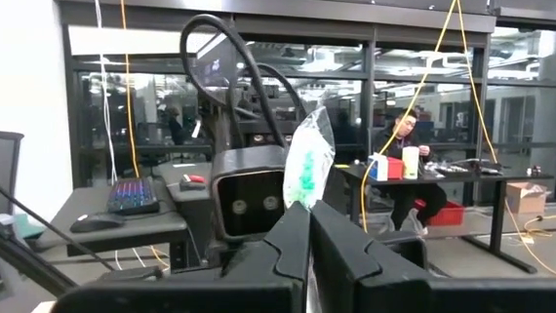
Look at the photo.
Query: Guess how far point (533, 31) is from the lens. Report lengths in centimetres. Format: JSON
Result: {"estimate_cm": 382.7}
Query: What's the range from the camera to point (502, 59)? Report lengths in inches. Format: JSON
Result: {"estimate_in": 149.5}
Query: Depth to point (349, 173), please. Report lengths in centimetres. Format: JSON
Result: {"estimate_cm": 261.9}
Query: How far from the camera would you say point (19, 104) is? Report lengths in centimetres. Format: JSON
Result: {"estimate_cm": 260.2}
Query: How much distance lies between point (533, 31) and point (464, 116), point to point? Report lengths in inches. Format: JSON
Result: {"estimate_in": 55.0}
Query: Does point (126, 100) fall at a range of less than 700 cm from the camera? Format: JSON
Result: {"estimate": true}
